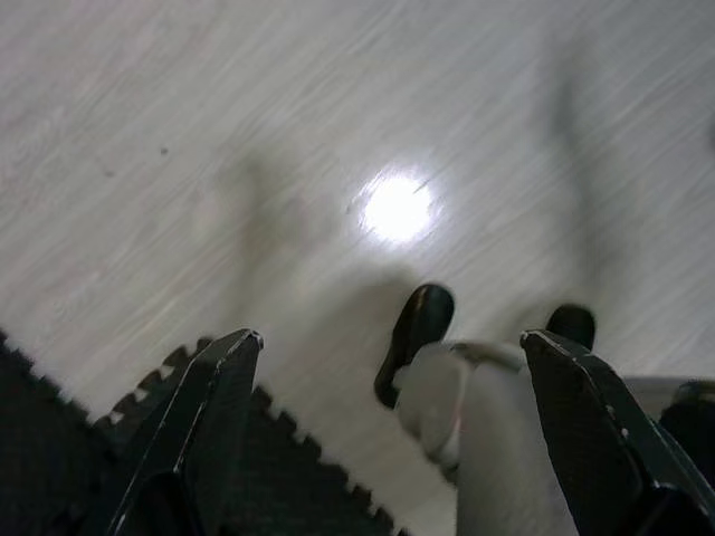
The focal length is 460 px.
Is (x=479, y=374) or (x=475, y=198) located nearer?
(x=479, y=374)

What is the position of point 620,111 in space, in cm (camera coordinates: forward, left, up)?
(58.9, -34.1, 20.1)

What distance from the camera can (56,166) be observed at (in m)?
0.619

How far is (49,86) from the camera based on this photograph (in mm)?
610

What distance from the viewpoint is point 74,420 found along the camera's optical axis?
0.645m

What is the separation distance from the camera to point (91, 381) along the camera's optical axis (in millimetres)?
652

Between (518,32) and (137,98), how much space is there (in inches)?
19.92

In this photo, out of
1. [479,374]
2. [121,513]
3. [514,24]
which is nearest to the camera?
[121,513]

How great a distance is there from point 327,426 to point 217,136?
43.3 cm

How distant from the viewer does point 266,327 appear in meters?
0.634

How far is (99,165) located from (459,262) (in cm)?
50.9

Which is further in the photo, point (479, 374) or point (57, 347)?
point (57, 347)

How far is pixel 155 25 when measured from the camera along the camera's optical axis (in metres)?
0.600

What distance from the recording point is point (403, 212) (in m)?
0.615

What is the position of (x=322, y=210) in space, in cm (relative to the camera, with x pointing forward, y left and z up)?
(62.3, 5.0, 7.5)

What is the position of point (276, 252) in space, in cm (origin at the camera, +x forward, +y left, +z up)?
(63.3, 11.4, 1.7)

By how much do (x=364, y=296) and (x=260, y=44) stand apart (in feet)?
1.188

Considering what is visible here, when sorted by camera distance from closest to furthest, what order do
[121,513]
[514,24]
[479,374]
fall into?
[121,513]
[479,374]
[514,24]

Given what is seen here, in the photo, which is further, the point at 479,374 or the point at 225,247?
the point at 225,247

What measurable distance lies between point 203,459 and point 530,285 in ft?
2.026

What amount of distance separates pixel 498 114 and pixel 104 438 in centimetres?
71.1

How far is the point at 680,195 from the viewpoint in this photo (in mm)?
601

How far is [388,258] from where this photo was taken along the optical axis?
2.072 ft
